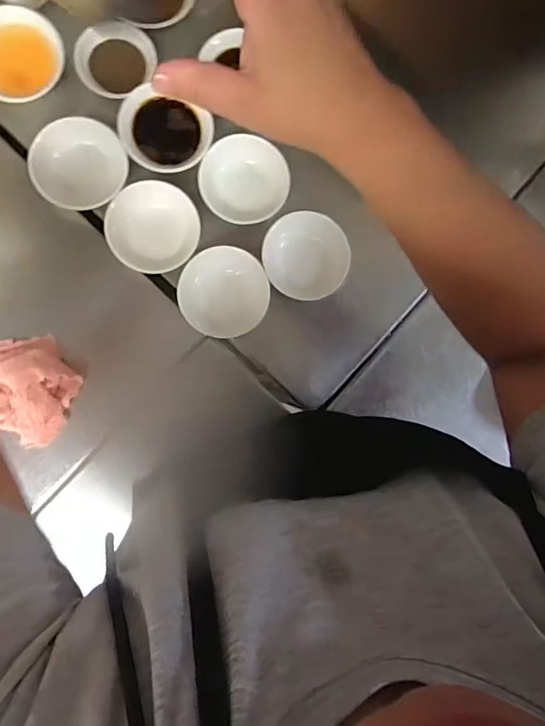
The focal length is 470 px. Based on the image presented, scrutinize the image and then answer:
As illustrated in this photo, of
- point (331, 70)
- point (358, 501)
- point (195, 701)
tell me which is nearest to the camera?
point (195, 701)

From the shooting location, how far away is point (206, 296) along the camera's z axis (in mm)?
461

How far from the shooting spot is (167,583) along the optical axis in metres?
0.212

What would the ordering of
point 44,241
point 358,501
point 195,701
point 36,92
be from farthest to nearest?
point 44,241 → point 36,92 → point 358,501 → point 195,701

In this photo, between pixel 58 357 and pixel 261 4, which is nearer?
pixel 261 4

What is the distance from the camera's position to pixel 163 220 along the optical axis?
0.457 metres

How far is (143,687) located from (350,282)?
42.3 cm

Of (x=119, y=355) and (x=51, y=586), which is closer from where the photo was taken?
(x=51, y=586)

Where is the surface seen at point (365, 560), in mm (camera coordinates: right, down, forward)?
(46, 98, 232)

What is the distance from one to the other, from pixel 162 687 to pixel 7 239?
0.524m

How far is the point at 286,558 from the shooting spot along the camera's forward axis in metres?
0.232

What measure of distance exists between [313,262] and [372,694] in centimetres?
37.4

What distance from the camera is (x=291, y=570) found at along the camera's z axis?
227 mm

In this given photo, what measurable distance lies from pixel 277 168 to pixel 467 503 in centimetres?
35.2

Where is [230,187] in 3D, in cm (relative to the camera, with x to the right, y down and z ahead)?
(-4.3, -17.7, 47.2)

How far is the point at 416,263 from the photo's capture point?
12.04 inches

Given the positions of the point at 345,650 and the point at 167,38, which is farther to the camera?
the point at 167,38

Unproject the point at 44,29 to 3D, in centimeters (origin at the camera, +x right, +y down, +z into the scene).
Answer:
(-20.8, -30.5, 42.9)

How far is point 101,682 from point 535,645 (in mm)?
168

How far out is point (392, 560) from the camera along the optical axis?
22.9 centimetres

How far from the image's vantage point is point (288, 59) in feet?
0.716

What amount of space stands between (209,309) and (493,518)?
1.041ft

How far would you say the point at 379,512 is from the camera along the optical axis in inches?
9.89
